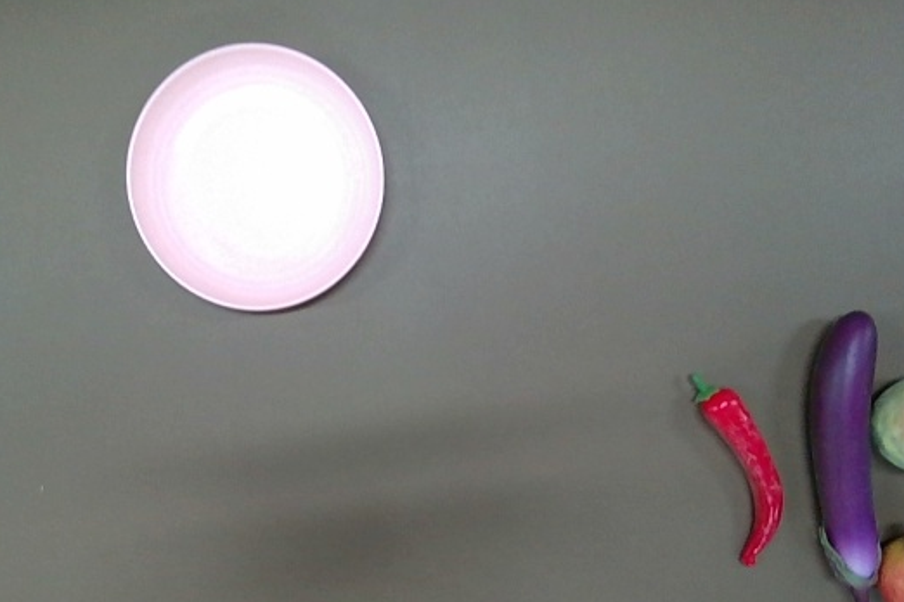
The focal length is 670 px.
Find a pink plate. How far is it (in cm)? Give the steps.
Position in the image: (255, 179)
Edge pixels: (161, 83), (349, 271)
Size in the image = √((349 - 161)² + (271 - 83)²) = 266 px
Real size ≈ 19.9 cm
Distance from the camera = focal length × real size / size in the image = 670 × 19.9 / 266 = 50.1 cm
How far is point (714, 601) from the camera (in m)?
0.575
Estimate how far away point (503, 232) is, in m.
0.536
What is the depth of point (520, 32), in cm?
51.4
